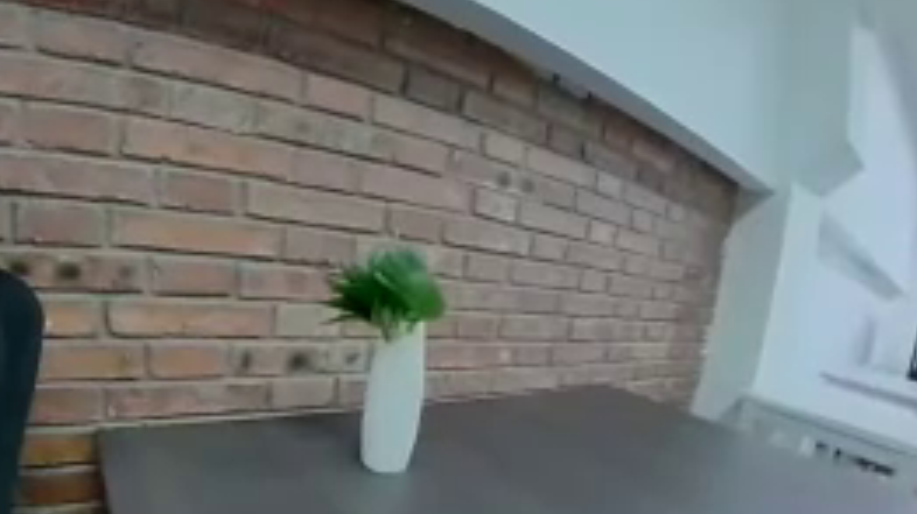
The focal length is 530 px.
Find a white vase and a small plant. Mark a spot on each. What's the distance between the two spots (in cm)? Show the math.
White vase: at (400, 358), depth ~ 66.2 cm
Small plant: at (393, 288), depth ~ 61.5 cm
Gap across the image ~ 8.4 cm
Depth gap = 66.2 - 61.5 = 4.7 cm
Total distance = sqrt(gap across the image**2 + depth gap**2) = sqrt(8.4**2 + 4.7**2) = 9.6 cm
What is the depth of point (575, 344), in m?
1.26
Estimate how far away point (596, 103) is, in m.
1.13
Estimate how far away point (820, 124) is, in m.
1.46
